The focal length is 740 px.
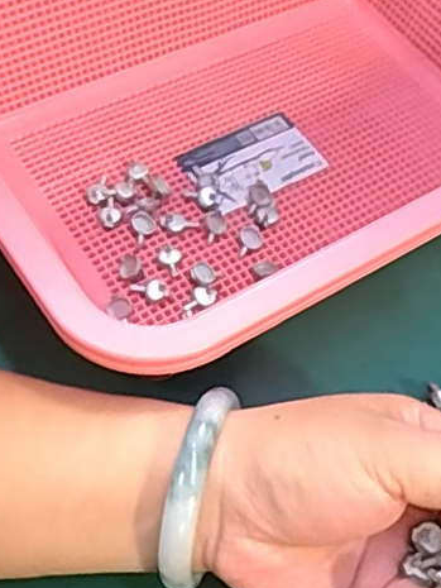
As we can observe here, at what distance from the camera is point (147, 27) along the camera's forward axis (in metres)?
0.405

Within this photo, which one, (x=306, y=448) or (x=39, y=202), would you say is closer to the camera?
(x=306, y=448)

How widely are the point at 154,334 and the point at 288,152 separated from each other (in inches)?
7.31

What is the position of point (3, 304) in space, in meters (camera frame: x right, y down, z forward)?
(-0.100, 0.005, 0.341)

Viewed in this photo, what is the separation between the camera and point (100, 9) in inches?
15.13

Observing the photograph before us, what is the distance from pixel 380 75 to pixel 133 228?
0.591ft

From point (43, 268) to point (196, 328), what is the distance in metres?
0.057

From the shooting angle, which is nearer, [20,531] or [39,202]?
[20,531]

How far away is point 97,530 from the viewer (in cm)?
22.8

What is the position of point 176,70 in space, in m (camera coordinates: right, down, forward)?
(-0.024, -0.122, 0.419)

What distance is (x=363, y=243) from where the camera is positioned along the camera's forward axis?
265 millimetres

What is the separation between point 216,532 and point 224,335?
0.062m

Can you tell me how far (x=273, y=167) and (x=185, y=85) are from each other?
75mm

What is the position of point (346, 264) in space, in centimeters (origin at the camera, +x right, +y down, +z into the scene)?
(4.4, -1.0, 26.0)

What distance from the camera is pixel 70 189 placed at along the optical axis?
36.6 cm

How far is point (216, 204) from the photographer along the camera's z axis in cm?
36.4

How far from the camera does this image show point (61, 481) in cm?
22.8

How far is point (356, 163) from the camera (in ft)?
1.308

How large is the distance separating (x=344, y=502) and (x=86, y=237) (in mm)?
193

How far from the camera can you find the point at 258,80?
42.3 cm
